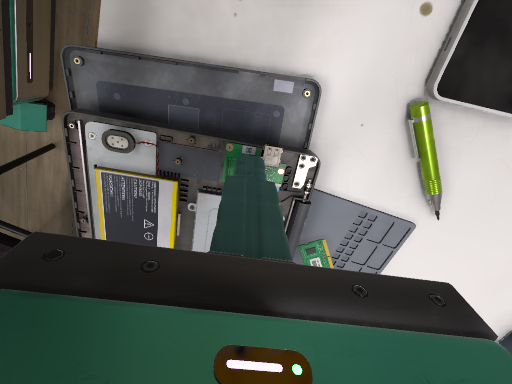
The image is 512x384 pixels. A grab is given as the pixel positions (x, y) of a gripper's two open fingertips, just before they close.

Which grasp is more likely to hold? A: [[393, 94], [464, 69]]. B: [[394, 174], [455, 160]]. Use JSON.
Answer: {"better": "B", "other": "misses"}

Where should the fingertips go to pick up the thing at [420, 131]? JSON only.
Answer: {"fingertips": [[406, 174], [445, 159]]}

